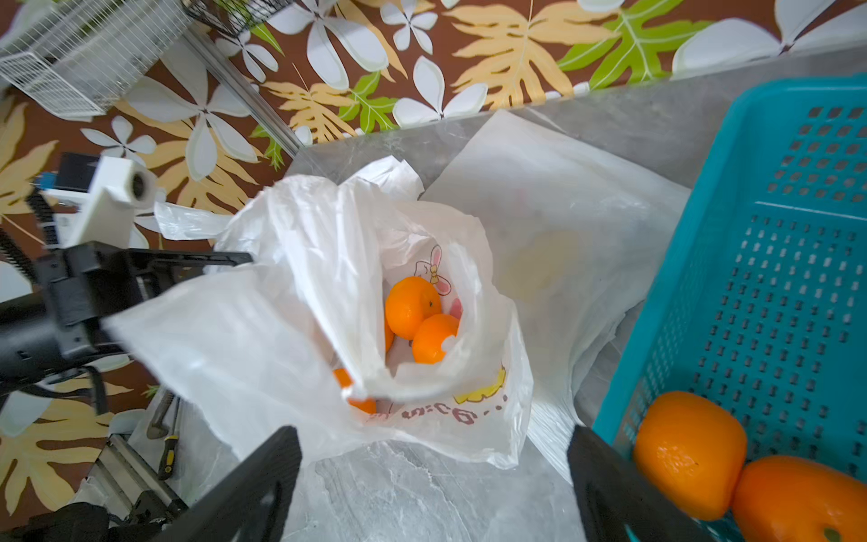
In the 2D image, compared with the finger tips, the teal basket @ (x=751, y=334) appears higher.
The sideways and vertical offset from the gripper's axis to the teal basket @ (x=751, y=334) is 28cm to the right and 8cm down.
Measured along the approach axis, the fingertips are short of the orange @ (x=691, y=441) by 7cm.
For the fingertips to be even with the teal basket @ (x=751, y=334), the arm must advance 15cm.
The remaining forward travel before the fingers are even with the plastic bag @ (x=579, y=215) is 29cm.
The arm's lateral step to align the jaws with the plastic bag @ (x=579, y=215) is 18cm to the right.
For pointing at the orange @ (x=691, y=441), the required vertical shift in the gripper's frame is down.
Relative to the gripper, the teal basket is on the right.
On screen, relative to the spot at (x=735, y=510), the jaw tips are higher.
